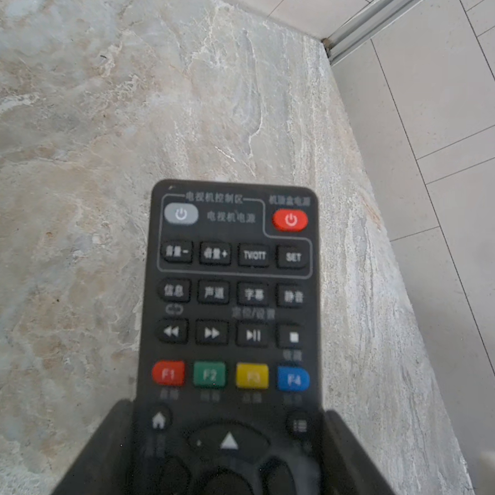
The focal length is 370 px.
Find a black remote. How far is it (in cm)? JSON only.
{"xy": [226, 431], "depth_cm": 7.9}
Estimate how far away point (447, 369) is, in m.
0.54
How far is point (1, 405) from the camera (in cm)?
19.7
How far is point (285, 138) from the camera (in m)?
0.44
